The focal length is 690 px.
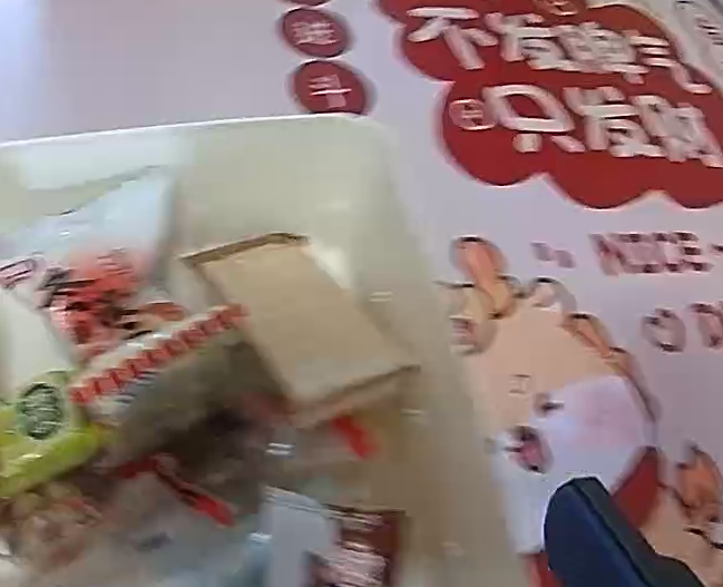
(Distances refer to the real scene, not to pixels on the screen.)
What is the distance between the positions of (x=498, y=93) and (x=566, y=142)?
2.42 inches

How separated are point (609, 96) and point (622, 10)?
6.53 inches

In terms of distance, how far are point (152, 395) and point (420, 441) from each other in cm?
11.1

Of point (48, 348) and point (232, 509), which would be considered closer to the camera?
point (232, 509)

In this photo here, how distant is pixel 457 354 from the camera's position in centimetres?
24.7

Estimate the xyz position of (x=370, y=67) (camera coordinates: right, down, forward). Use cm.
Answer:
(0.9, -16.0, 46.9)

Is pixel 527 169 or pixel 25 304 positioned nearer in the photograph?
pixel 25 304

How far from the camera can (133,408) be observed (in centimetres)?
23.9

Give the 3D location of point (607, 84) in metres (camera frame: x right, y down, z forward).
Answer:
(0.207, -0.170, 0.522)

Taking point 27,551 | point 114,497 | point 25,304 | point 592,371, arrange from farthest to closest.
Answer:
1. point 592,371
2. point 25,304
3. point 114,497
4. point 27,551

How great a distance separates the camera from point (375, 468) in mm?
256

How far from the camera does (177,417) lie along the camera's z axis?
261 mm

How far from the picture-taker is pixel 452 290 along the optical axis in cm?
37.4

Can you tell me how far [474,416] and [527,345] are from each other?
13.5 cm

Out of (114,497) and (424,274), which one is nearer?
(114,497)

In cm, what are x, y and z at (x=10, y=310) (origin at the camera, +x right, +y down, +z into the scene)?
(-17.4, 0.9, 30.9)

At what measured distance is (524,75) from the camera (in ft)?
1.645

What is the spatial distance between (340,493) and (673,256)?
0.300 meters

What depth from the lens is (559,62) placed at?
52.4 centimetres

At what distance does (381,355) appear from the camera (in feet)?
0.923

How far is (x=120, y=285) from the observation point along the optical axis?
10.49 inches

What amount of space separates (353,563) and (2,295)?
22.0 centimetres

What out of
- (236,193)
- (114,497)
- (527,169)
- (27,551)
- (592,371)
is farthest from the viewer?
(527,169)
